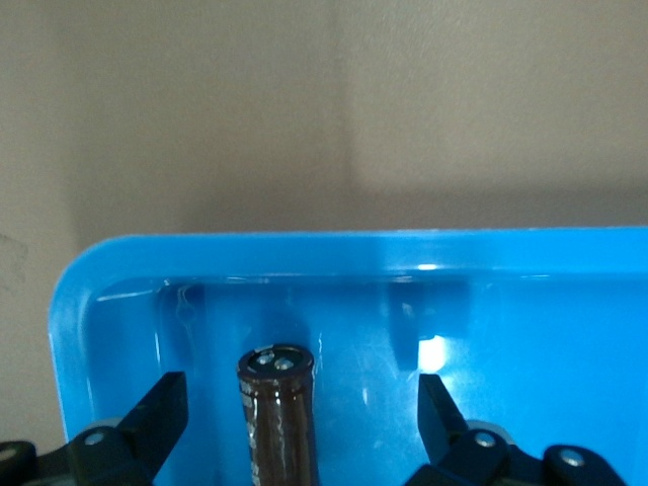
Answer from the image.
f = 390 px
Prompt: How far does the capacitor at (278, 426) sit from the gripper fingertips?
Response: 23 millimeters.

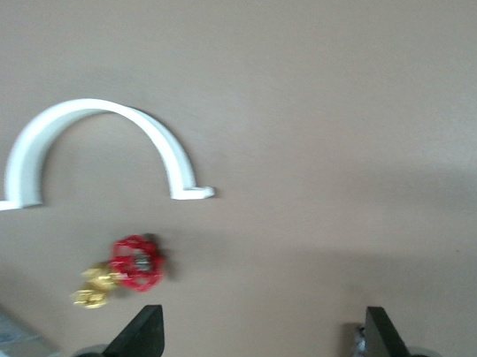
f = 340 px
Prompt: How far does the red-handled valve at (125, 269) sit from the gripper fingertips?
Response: 171 millimeters.

